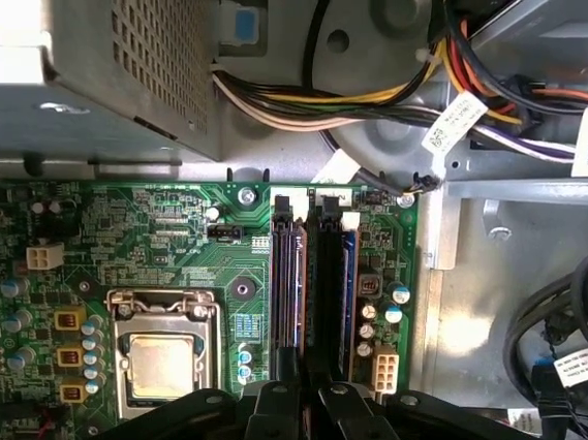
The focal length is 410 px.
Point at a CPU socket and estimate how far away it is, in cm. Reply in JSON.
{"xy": [166, 327], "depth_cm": 19.2}
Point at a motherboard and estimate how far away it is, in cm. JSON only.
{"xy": [99, 300], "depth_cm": 19.4}
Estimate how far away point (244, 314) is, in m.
0.195
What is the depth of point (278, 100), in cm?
17.4
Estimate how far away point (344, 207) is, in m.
0.185
